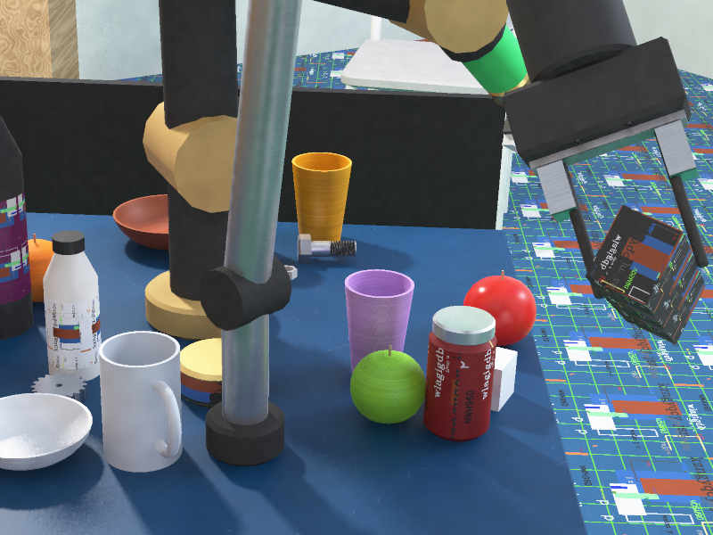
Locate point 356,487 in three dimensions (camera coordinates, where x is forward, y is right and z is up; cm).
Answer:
(107.2, 0.0, -18.7)

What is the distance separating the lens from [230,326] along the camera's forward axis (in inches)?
41.12

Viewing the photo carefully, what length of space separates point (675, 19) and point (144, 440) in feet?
14.569

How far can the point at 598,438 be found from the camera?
2416 millimetres

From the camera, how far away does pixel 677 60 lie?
5132 mm

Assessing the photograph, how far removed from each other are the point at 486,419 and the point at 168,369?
11.59 inches

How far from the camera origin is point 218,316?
105.1cm

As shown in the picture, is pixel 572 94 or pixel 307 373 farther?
pixel 307 373

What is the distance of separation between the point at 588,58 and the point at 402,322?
18.25 inches

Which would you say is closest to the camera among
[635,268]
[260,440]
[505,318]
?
[635,268]

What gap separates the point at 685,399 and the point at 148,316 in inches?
60.56

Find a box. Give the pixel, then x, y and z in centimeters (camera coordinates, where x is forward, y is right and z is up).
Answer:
[648, 274], at (70.5, 16.3, -0.4)

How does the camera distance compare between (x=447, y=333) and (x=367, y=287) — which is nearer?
(x=447, y=333)

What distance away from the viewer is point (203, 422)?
3.813 feet

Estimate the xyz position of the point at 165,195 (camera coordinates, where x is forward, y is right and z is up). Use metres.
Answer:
(1.606, -0.243, 0.091)

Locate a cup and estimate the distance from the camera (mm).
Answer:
(321,193), 1527 mm

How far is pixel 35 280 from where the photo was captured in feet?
4.427

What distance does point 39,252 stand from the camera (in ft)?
4.448

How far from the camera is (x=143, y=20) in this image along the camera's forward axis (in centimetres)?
465.2
